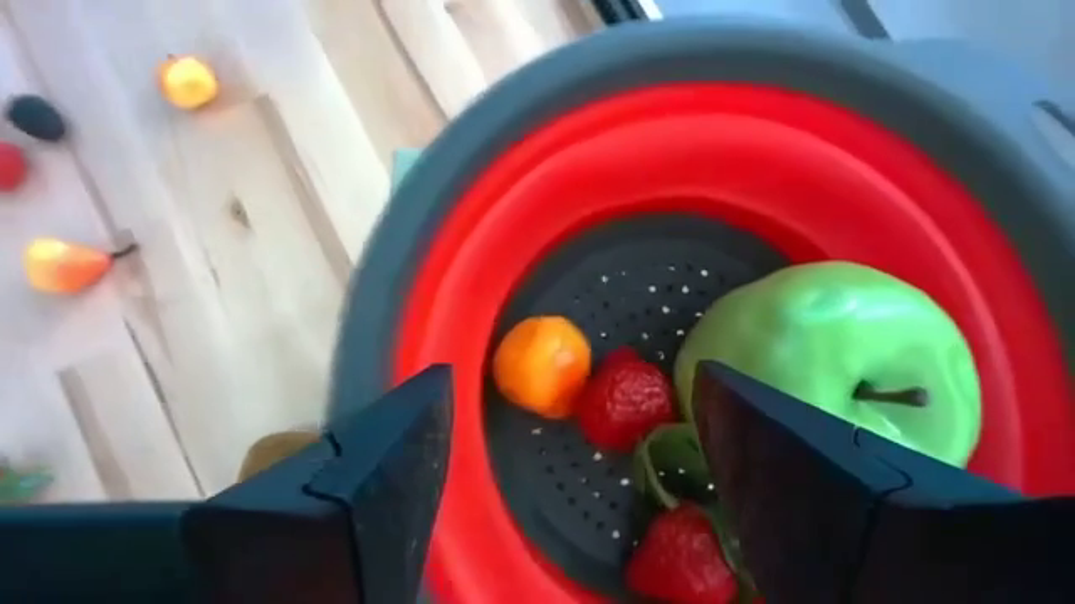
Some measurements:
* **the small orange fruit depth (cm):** 17
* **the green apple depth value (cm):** 13
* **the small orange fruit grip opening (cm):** 3
